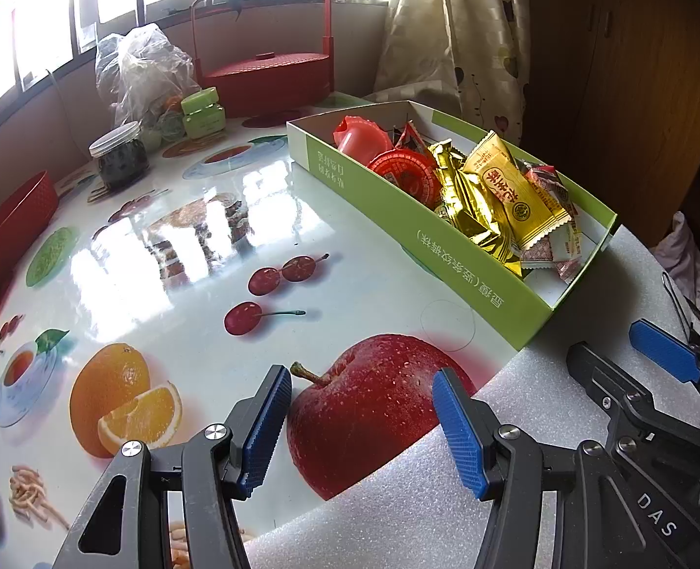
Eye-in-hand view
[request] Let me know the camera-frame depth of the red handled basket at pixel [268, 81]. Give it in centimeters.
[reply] 34.2
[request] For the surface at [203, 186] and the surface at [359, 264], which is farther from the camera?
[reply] surface at [203, 186]
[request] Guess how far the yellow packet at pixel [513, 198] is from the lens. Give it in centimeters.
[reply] 15.6
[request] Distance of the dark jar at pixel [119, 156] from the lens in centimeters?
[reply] 24.9
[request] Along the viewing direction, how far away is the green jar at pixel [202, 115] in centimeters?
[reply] 29.5
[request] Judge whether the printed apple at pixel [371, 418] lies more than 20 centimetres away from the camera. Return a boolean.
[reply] False
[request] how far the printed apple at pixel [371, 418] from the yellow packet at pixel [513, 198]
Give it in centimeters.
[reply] 14.5
